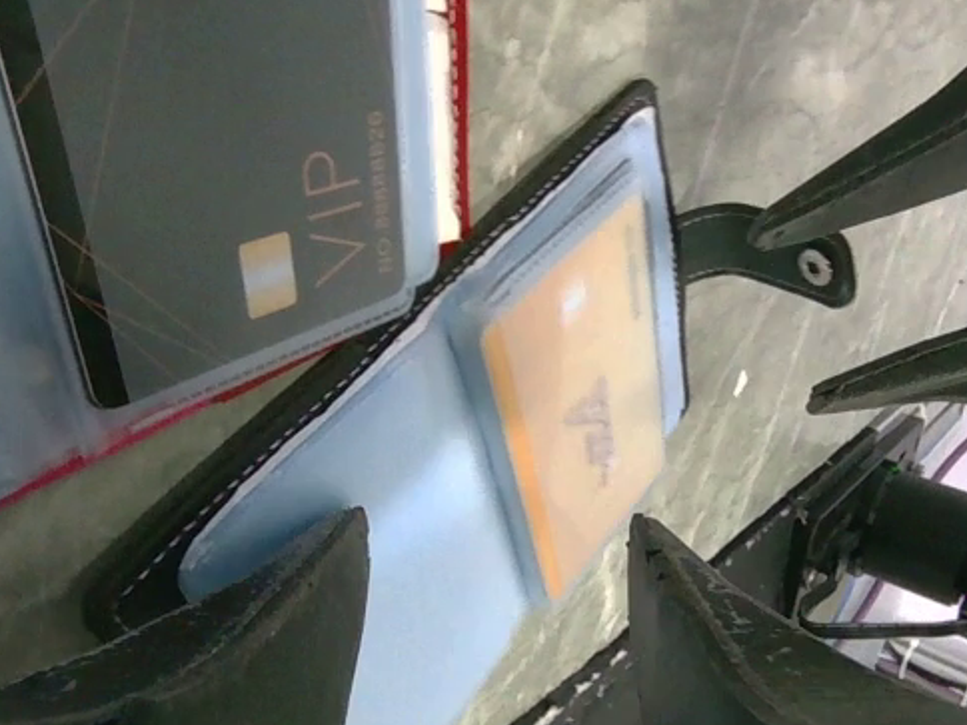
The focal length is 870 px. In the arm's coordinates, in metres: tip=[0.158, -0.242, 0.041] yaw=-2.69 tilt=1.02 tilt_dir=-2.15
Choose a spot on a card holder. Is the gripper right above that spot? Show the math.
Card holder: pixel (418, 432)
Where the gripper would land: (403, 492)
Offset right in the picture ≈ 0.004 m
Offset up in the picture ≈ 0.011 m
Picture right, in the arm's axes = (cos(yaw), sin(yaw)) = (cos(-2.69), sin(-2.69)) = (-0.900, -0.436)
Picture up, in the arm's axes = (-sin(yaw), cos(yaw)) = (0.436, -0.900)
Move = offset right * picture right + offset up * picture up = 0.004 * (-0.900, -0.436) + 0.011 * (0.436, -0.900) = (0.001, -0.012) m
Goal = tip + move = (0.158, -0.242) + (0.001, -0.012) = (0.159, -0.254) m
Distance to move = sqrt(0.001^2 + (-0.012)^2) = 0.012 m
Lined up (within 0.02 m)? 0.012 < 0.02, so yes
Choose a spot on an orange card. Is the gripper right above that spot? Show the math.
Orange card: pixel (572, 338)
Where the gripper would land: (403, 492)
Offset right in the picture ≈ 0.043 m
Offset up in the picture ≈ 0.020 m
Picture right, in the arm's axes = (cos(yaw), sin(yaw)) = (cos(-2.69), sin(-2.69)) = (-0.900, -0.436)
Picture up, in the arm's axes = (-sin(yaw), cos(yaw)) = (0.436, -0.900)
Move = offset right * picture right + offset up * picture up = 0.043 * (-0.900, -0.436) + 0.020 * (0.436, -0.900) = (-0.030, -0.037) m
Goal = tip + move = (0.158, -0.242) + (-0.030, -0.037) = (0.128, -0.279) m
Distance to move = sqrt((-0.030)^2 + (-0.037)^2) = 0.048 m
Lined up (within 0.02 m)? 0.048 >= 0.02, so no
